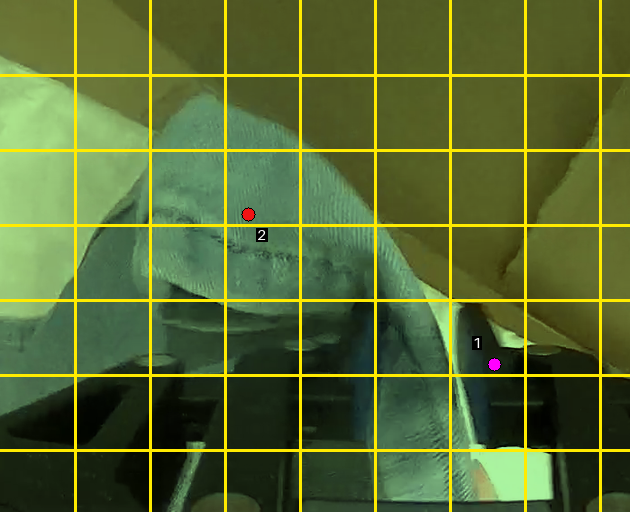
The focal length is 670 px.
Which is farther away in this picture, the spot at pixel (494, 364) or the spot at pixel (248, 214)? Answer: spot at pixel (248, 214)
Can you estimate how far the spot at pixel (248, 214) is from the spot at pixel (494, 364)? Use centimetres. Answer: 5.4
